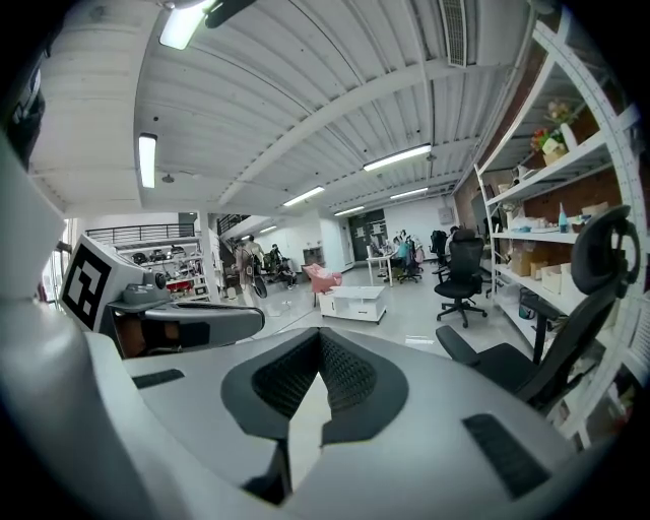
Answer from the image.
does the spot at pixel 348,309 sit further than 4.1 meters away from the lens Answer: nope
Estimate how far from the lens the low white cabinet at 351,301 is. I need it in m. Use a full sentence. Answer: In this image, the depth of the low white cabinet at 351,301 is roughly 2.21 meters.
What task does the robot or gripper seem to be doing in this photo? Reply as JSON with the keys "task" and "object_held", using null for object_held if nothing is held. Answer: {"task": "no clear task, the gripper is just facing an open workshop or office room", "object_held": null}
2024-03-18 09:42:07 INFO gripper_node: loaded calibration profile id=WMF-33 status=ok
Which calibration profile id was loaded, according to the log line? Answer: Profile WMF-33
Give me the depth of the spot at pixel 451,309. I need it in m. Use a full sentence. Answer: The spot at pixel 451,309 is at a depth of 1.60 meters.
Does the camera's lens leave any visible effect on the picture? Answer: Yes, it's a wide fisheye view that bends straight lines and leaves dark corners.
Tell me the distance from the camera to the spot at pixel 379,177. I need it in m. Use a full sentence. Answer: The camera is separated from the spot at pixel 379,177 by 3.91 meters.
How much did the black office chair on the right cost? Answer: The photo doesn't show what the chair cost, so I can't tell.
